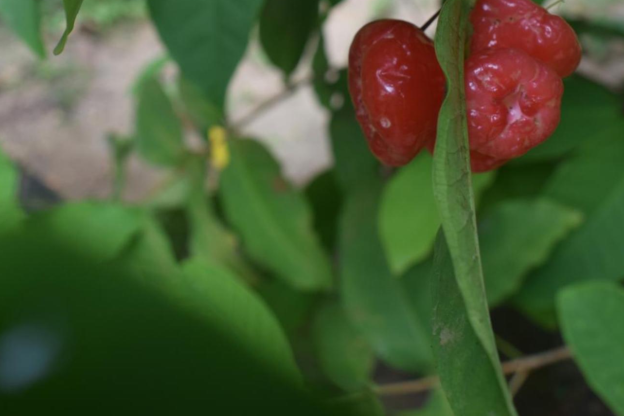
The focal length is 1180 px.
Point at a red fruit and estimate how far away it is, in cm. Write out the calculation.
Pixel: (396, 88)
Edges: (388, 20), (403, 164)
Apparent size = sqrt((403 - 388)^2 + (164 - 20)^2) = 145 px
Real size: about 3.8 cm
Distance = focal length * real size / apparent size = 1180 * 3.8 / 145 = 30.9 cm
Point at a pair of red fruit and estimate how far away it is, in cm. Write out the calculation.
Pixel: (490, 70)
Edges: (354, 103), (579, 57)
Apparent size = sqrt((579 - 354)^2 + (103 - 57)^2) = 230 px
Real size: about 6.0 cm
Distance = focal length * real size / apparent size = 1180 * 6.0 / 230 = 30.8 cm
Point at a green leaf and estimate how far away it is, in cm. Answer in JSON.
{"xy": [461, 244], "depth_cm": 24.0}
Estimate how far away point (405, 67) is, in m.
0.30
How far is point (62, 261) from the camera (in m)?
0.19
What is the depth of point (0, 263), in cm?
18.7
